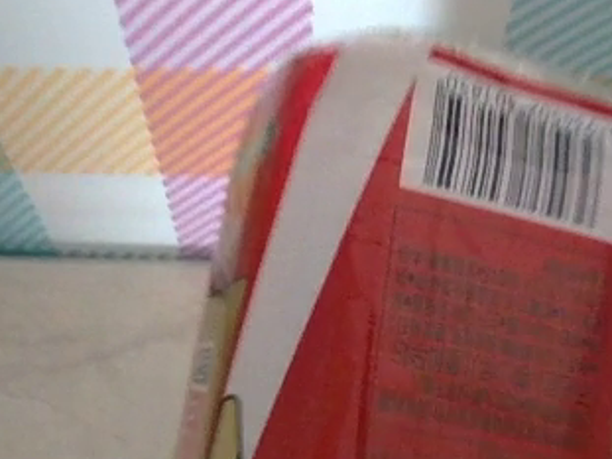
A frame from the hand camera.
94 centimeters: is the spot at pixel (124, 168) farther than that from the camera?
nope
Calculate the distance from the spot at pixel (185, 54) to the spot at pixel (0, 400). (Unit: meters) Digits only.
0.246
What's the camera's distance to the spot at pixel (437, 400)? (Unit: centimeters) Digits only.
9.9
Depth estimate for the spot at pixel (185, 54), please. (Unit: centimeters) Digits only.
37.2
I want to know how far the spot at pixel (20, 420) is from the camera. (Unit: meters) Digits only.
0.457
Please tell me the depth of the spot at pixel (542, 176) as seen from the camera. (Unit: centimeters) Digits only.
10.7
